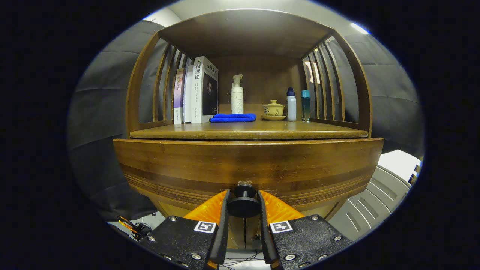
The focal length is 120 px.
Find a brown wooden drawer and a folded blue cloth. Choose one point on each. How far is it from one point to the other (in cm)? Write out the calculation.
Brown wooden drawer: at (247, 165), depth ≈ 14.0 cm
Folded blue cloth: at (233, 117), depth ≈ 37.6 cm
Difference in the image plane ≈ 11.8 cm
Depth difference = 37.6 − 14.0 = 23.6 cm
Total distance = √(difference in the image plane² + depth difference²) = √(11.8² + 23.6²) = 26.4 cm
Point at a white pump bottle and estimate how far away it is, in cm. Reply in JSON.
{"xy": [237, 95], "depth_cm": 40.0}
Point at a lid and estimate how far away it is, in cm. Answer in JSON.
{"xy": [273, 103], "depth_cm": 40.5}
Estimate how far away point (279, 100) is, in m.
0.497
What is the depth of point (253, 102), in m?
0.506
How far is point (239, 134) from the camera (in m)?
0.176
